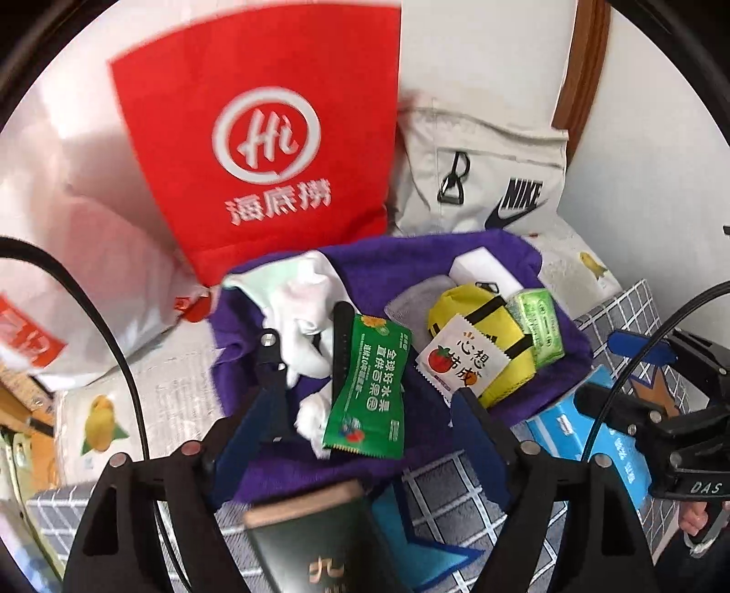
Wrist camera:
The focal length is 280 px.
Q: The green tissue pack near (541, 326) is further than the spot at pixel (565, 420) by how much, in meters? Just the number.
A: 0.059
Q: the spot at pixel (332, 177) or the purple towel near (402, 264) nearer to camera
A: spot at pixel (332, 177)
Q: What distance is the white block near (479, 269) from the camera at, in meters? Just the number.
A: 0.278
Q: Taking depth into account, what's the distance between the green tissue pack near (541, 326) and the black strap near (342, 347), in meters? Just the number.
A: 0.189
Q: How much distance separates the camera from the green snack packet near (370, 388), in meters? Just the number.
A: 0.208
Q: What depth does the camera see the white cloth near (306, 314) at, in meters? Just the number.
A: 0.214
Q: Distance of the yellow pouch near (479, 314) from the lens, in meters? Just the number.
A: 0.242
